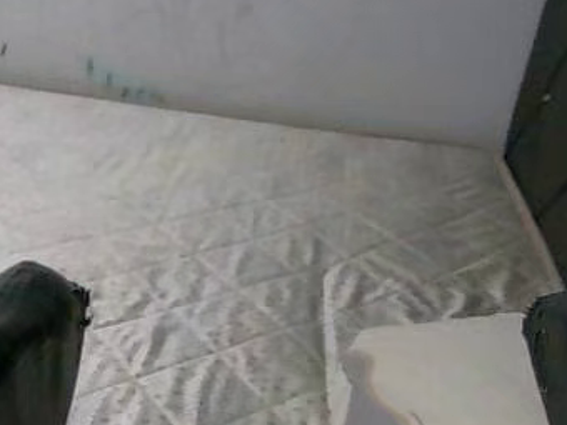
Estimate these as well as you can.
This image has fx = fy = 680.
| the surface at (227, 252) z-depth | 92.0 centimeters |
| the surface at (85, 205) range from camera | 99.2 centimeters |
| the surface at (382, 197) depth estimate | 111.6 centimeters |
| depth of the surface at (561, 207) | 99.4 centimeters |
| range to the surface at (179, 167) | 114.7 centimeters |
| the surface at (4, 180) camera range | 103.5 centimeters |
